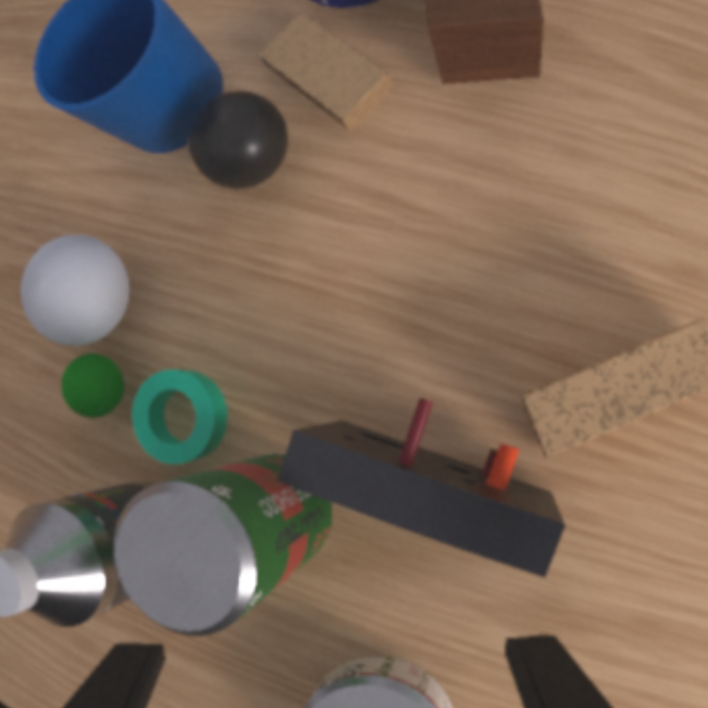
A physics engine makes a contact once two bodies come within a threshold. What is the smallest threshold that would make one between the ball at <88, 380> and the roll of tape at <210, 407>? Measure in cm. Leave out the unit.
1.2

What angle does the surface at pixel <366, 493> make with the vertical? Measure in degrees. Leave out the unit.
90

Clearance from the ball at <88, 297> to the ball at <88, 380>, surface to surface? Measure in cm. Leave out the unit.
0.6

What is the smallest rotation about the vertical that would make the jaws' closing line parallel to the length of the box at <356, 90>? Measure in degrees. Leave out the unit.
46

